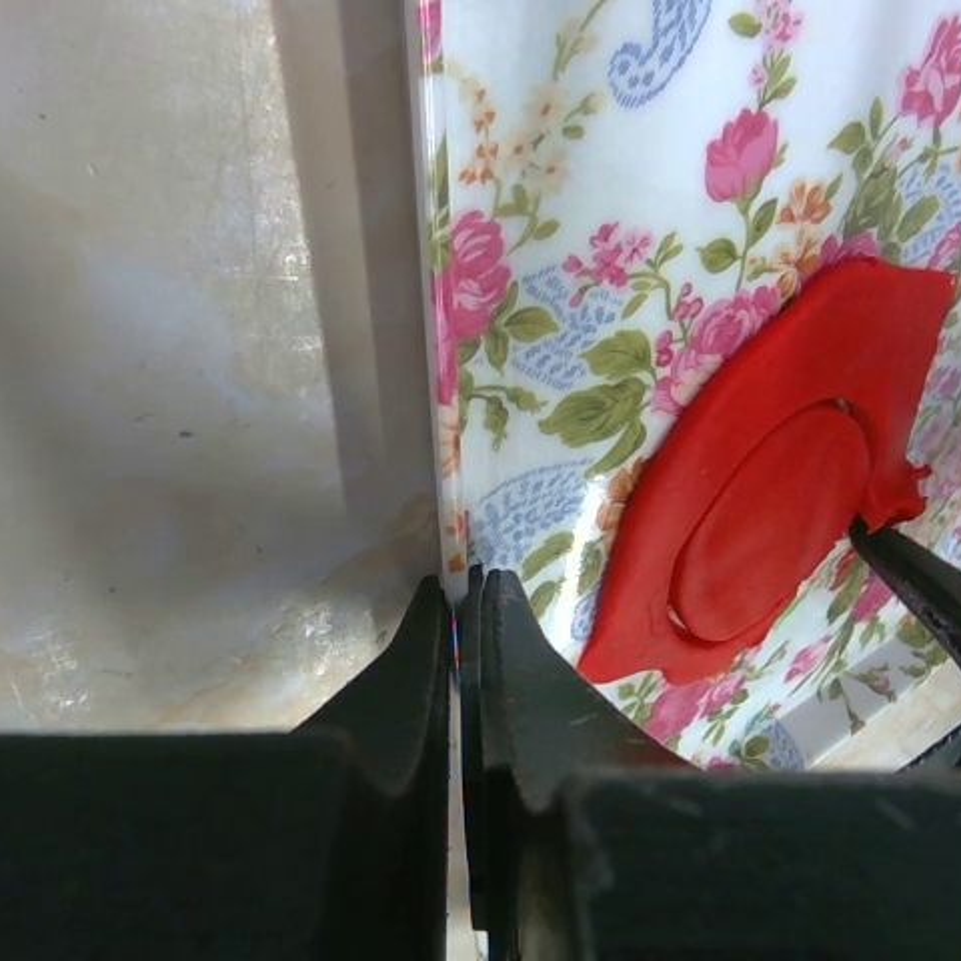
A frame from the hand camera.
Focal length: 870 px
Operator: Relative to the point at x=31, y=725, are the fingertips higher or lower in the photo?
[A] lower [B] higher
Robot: B
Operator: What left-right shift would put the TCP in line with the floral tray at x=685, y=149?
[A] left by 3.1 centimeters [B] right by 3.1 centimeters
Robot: B
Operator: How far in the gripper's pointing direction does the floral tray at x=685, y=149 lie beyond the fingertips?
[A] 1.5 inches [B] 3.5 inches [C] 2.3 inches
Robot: A
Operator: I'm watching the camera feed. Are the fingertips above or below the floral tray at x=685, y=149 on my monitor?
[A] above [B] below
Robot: B
